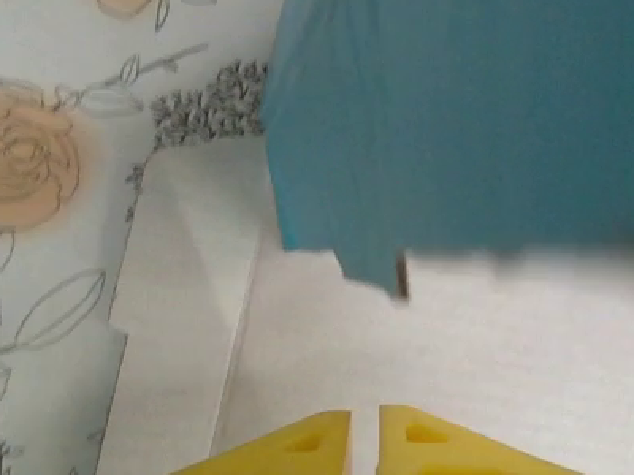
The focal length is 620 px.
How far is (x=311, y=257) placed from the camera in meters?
0.132

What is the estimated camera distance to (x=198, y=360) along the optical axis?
0.421ft

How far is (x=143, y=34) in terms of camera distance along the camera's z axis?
0.418ft

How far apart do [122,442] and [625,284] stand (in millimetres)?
117

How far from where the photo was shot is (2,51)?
123 mm

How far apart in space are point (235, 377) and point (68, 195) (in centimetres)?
5.0

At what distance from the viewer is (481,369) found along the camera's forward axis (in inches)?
5.43

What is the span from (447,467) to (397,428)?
0.012m

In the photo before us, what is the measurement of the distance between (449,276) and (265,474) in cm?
7.5

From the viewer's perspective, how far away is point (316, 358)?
0.434 feet

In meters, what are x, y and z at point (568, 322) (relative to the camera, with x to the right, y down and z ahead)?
(0.059, 0.020, 0.142)

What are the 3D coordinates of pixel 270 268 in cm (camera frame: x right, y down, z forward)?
(-1.0, 0.6, 13.1)

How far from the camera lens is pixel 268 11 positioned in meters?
0.132

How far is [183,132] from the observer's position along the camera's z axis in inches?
5.06

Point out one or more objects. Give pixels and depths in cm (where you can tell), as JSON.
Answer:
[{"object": "off-white card", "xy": [552, 368], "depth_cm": 14.1}, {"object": "turquoise panel", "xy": [568, 35]}]
